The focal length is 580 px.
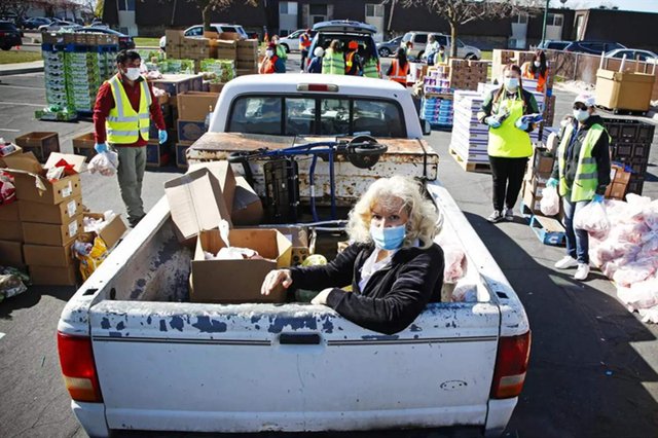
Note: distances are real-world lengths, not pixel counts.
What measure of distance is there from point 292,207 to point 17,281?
112 inches

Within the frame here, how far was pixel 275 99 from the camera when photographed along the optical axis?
4.99 metres

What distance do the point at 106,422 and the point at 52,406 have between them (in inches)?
65.0

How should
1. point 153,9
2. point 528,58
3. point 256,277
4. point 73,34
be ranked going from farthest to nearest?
point 153,9 → point 528,58 → point 73,34 → point 256,277

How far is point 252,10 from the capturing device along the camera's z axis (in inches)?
1893

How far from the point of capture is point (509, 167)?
24.4 feet

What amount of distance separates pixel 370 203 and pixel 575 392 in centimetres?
243

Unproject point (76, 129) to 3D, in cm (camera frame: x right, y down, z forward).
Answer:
(-568, -203, 1302)

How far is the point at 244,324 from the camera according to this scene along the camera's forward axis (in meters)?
2.29

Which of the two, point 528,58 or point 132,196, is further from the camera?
point 528,58

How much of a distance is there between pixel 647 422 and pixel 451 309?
2349 mm

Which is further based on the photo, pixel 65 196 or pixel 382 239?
pixel 65 196

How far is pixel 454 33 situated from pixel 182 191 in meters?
26.7

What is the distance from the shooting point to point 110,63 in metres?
14.3

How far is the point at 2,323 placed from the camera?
4.82 m

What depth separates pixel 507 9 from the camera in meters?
42.4

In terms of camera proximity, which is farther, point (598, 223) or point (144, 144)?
point (144, 144)

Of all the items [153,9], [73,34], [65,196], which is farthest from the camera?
[153,9]

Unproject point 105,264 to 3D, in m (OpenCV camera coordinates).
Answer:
(-1.09, 0.22, 2.81)

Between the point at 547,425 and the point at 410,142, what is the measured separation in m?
2.29

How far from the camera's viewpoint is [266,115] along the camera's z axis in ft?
16.6

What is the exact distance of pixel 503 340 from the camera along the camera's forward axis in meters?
2.38

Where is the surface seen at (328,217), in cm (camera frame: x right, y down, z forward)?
(0, -1, 445)
